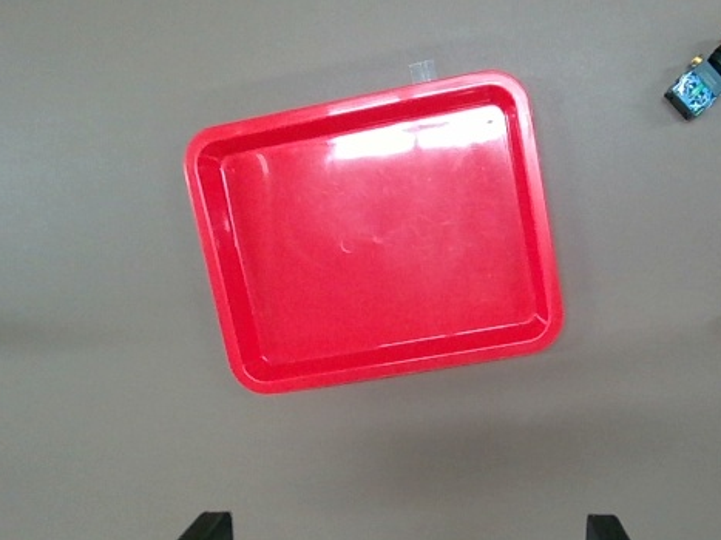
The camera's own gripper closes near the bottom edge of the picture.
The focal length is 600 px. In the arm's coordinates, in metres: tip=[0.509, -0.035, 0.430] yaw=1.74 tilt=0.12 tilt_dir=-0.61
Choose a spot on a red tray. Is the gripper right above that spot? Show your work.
Red tray: at (374, 229)
Going straight down, the gripper lands at: (475, 288)
Offset right in the picture ≈ -0.098 m
Offset up in the picture ≈ 0.059 m
Picture right, in the arm's axes = (cos(yaw), sin(yaw)) = (cos(1.74), sin(1.74)) = (-0.168, 0.986)
Picture up, in the arm's axes = (-sin(yaw), cos(yaw)) = (-0.986, -0.168)
Move = offset right × picture right + offset up × picture up = -0.098 × (-0.168, 0.986) + 0.059 × (-0.986, -0.168) = (-0.042, -0.107) m
New position = tip + move = (0.509, -0.035) + (-0.042, -0.107) = (0.467, -0.142) m
Length of the move = √((-0.042)² + (-0.107)²) = 0.115 m
Lined up (within 0.02 m)? 0.115 ≥ 0.02, so no
